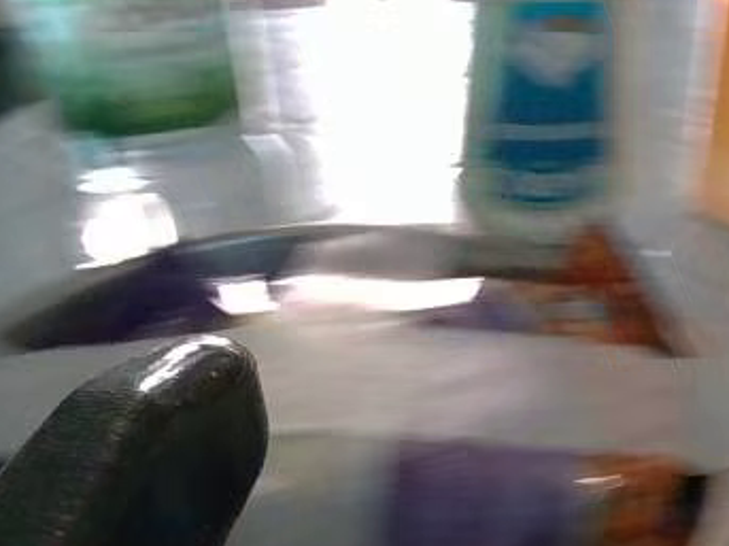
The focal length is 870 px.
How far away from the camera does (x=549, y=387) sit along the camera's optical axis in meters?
0.161

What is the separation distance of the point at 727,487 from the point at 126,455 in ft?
0.350

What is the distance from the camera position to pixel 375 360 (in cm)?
17.3

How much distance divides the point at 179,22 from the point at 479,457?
16.2 centimetres

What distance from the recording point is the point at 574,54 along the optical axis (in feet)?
0.876

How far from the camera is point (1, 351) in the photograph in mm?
200

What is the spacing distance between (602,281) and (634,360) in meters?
0.030

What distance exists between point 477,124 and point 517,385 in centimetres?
13.7

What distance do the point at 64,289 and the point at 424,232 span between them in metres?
0.090

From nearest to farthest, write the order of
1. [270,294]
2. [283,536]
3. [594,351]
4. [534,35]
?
[283,536]
[594,351]
[270,294]
[534,35]

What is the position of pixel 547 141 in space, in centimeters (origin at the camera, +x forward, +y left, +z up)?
(27.8, -5.9, 4.2)

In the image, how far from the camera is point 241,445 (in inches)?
3.79

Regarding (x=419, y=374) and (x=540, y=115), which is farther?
(x=540, y=115)

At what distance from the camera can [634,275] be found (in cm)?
19.2

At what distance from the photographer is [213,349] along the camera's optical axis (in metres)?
0.094

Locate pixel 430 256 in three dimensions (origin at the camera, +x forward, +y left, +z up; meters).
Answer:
(0.221, -0.017, 0.004)

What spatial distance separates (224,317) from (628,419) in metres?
0.092

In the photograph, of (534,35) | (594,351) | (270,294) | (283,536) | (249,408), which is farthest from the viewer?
(534,35)

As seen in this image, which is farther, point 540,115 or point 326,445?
point 540,115

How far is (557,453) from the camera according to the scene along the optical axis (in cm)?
14.5

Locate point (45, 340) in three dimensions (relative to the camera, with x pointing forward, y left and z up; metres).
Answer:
(0.205, 0.071, -0.016)

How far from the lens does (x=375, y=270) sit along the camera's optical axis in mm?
217

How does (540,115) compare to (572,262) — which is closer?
(572,262)
